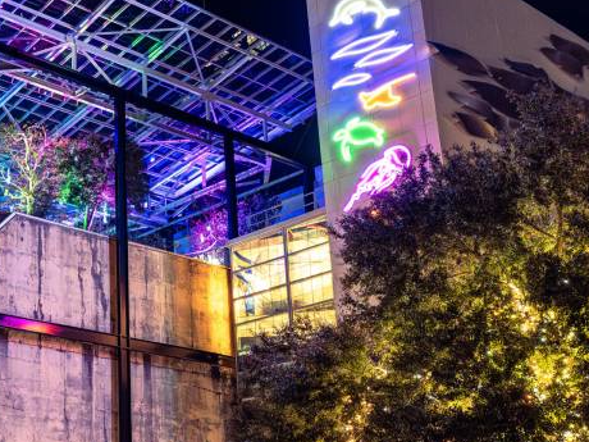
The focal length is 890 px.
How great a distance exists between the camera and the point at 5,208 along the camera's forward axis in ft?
115

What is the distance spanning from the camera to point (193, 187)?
4797 cm

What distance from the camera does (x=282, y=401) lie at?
20788 millimetres

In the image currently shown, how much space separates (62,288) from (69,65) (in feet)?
37.0

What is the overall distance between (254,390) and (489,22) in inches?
705

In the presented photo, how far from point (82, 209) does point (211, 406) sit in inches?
394

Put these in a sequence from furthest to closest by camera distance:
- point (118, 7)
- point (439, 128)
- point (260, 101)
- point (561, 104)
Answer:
point (260, 101) → point (118, 7) → point (439, 128) → point (561, 104)

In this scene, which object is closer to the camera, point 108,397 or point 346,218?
point 346,218

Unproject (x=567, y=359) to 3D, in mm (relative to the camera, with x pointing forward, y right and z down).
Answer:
(15652, 4619, 2375)

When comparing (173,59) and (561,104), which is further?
(173,59)

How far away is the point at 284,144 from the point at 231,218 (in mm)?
8354

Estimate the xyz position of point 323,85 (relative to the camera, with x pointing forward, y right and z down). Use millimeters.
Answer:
(32051, 958, -4744)

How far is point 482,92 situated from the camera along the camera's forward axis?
31.4 meters

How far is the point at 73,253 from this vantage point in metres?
31.3

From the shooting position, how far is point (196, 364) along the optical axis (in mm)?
34063

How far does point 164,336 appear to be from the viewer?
33.1 m

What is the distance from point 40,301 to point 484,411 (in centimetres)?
1951

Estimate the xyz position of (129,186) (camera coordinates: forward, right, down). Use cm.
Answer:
(3769, -703, -149)

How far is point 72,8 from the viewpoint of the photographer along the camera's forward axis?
3369 centimetres

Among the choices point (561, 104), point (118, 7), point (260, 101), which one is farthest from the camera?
point (260, 101)

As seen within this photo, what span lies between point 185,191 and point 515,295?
34375 millimetres

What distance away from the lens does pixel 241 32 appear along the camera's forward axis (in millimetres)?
36927

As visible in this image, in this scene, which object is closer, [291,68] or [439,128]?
[439,128]
